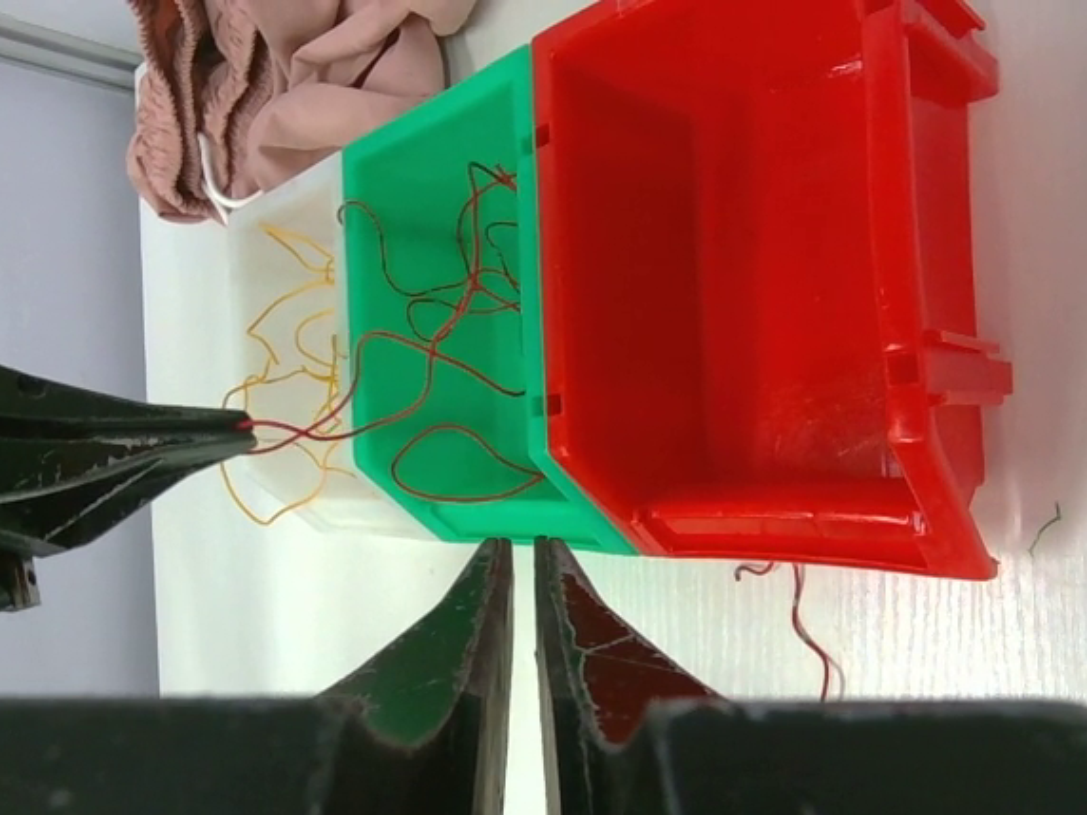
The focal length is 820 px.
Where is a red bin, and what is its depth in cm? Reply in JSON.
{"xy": [776, 369], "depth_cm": 29.6}
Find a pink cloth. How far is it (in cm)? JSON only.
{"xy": [282, 57], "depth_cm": 46.6}
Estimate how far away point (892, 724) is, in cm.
3.4
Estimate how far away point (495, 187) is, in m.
0.365
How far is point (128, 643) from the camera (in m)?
0.792
